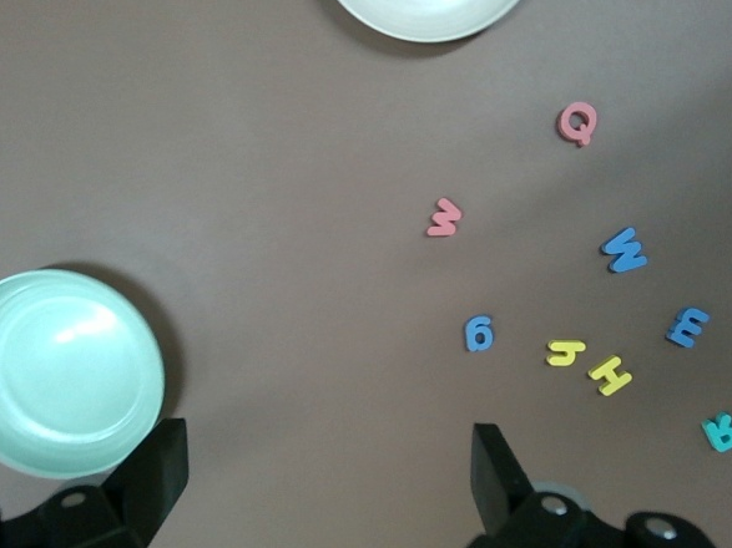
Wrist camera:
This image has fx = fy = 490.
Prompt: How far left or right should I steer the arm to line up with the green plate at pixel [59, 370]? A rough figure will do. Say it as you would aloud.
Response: left by two hundred seventy-eight millimetres

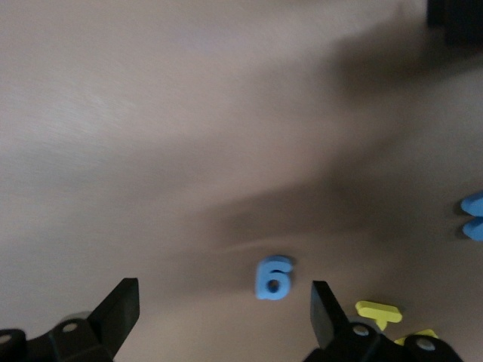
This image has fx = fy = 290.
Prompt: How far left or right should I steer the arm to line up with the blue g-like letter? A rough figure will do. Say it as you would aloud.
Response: right by thirty-two millimetres

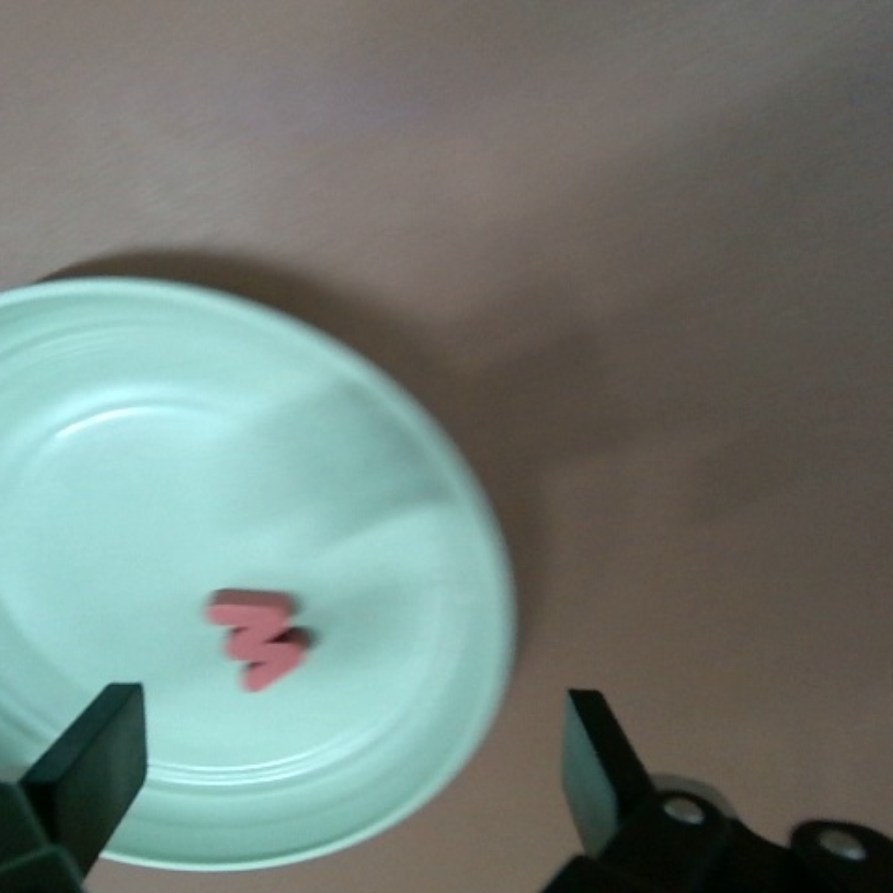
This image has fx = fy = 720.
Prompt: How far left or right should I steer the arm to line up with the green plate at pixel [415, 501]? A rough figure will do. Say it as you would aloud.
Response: right by fourteen millimetres

